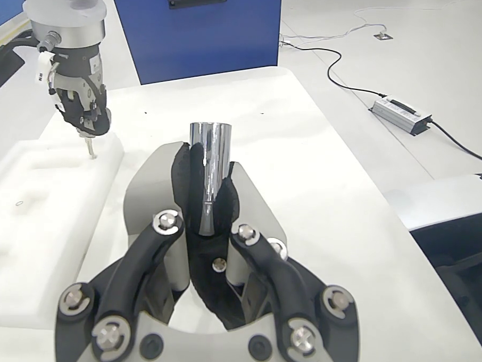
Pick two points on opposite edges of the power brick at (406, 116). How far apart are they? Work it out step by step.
Actual size: about 29.4 cm
Opposite edges: (375, 101), (428, 128)
Size in pixels = sqrt((428 - 375)^2 + (128 - 101)^2) = 59 px
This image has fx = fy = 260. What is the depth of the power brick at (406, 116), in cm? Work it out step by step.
Depth = focal length * actual size / size in pixels = 260 * 29.4 / 59 = 129.6 cm
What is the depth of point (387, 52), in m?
1.944
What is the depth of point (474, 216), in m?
0.560
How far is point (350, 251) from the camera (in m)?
0.293
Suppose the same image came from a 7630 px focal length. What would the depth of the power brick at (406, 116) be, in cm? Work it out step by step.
Depth = focal length * actual size / size in pixels = 7630 * 29.4 / 59 = 3802.1 cm
